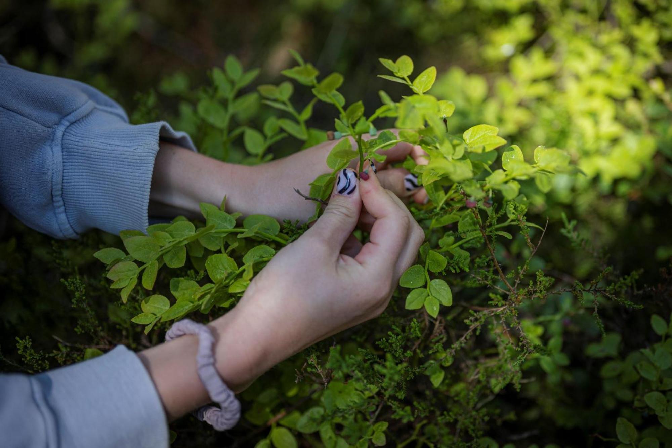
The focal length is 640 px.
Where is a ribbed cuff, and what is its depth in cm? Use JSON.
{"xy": [106, 169], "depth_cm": 49.6}
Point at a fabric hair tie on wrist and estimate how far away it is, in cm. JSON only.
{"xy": [209, 378], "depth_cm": 38.3}
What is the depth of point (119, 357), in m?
0.389
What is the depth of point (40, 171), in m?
0.497
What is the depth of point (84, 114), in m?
0.515
